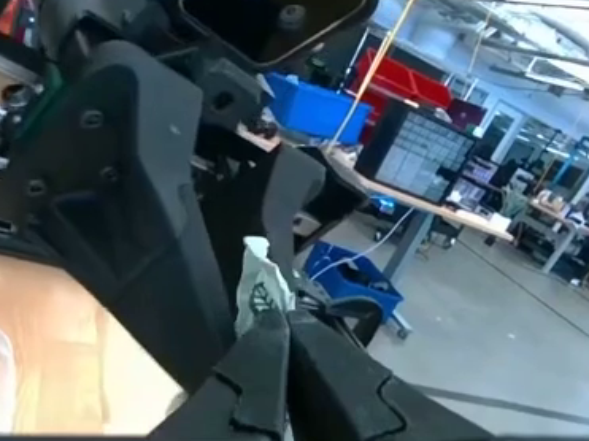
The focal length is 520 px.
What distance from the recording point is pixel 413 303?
11.599 feet

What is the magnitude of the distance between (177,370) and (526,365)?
3.748 m

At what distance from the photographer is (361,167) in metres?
2.547

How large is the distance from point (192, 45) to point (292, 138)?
2251mm

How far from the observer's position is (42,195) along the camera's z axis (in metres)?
0.129

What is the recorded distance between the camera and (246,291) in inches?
4.71

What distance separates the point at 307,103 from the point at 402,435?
2360mm

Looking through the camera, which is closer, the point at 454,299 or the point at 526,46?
the point at 454,299

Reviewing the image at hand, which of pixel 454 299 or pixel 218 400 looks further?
pixel 454 299

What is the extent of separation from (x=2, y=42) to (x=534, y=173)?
566.1cm

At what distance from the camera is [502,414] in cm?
265.1

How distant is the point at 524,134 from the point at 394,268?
113.62 inches

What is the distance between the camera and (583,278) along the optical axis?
5.397 metres

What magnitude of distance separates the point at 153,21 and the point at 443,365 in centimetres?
295.4

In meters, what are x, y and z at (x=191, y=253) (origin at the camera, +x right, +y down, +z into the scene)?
(-0.024, 0.008, 0.117)

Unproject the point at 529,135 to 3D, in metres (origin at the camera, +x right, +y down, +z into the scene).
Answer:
(2.209, -0.802, 5.219)

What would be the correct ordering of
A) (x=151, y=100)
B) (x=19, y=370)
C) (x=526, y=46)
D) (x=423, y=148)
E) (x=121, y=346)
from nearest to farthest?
(x=151, y=100), (x=19, y=370), (x=121, y=346), (x=423, y=148), (x=526, y=46)

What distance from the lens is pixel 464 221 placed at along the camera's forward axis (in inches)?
108.23

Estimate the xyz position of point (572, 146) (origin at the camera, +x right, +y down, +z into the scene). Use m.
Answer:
(2.601, -0.691, 5.228)

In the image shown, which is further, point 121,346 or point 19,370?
point 121,346

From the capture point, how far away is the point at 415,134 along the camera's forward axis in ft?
8.064

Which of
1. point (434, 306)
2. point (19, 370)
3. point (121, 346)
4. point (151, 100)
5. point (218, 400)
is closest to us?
point (218, 400)

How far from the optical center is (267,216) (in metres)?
0.156
